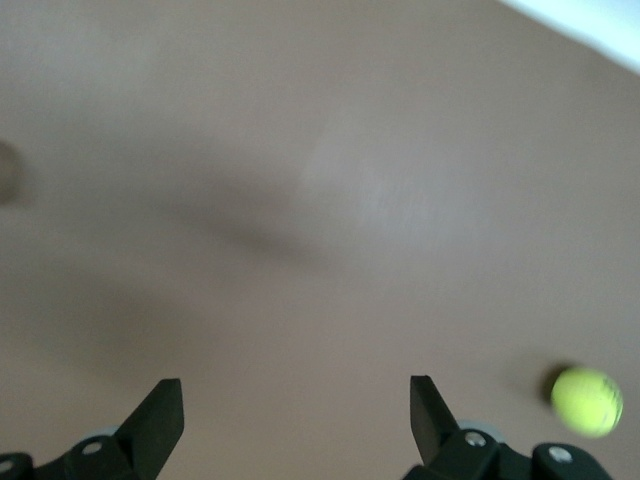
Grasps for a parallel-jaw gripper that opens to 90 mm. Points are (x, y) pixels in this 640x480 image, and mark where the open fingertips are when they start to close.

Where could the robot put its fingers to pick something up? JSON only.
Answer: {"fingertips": [[551, 419], [604, 367]]}

